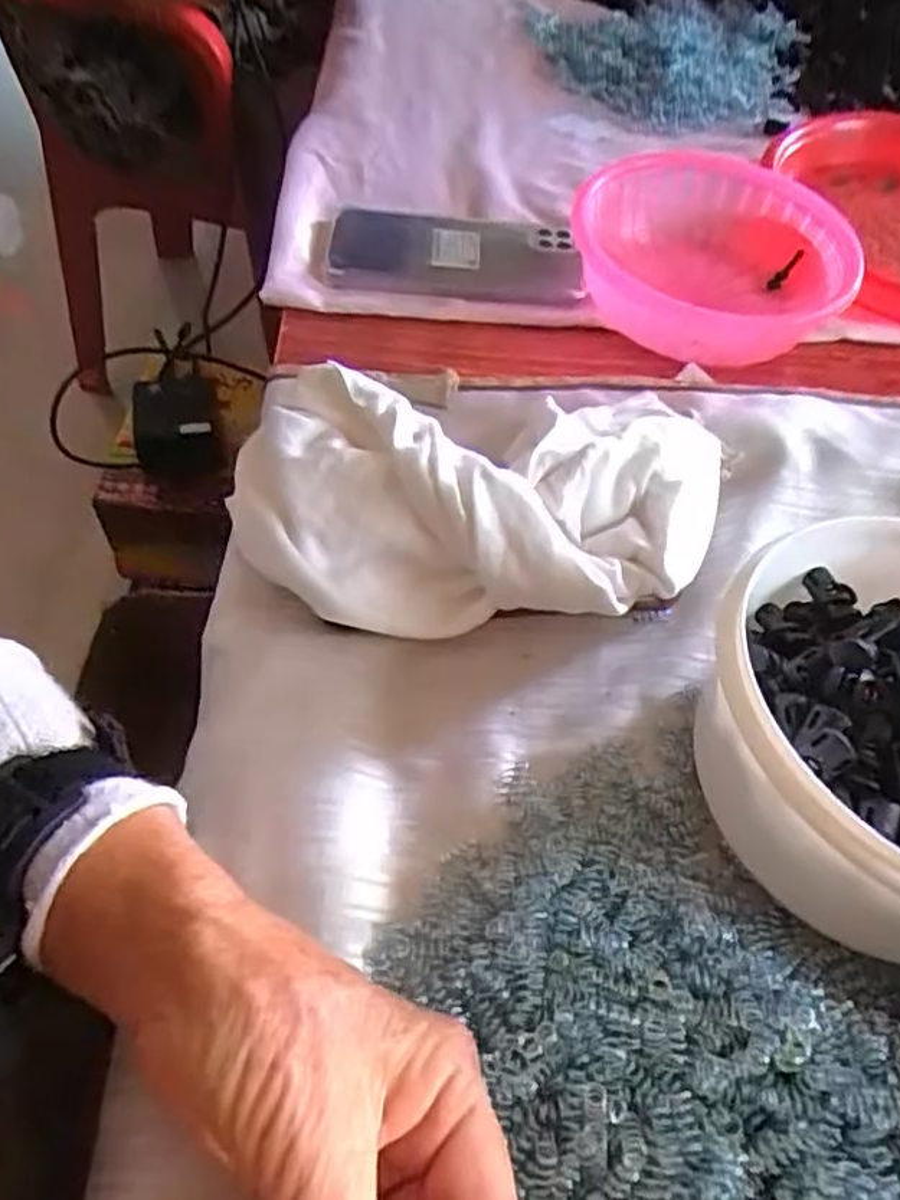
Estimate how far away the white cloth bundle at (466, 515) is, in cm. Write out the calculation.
Edge pixels: (234, 488), (713, 534)
Actual size ≈ 21.6 cm
Size in the image = √((713 - 234)² + (534 - 488)²) = 481 px
Focal length ≈ 800 px
Depth = focal length · actual size / size in the image = 800 · 21.6 / 481 = 35.9 cm
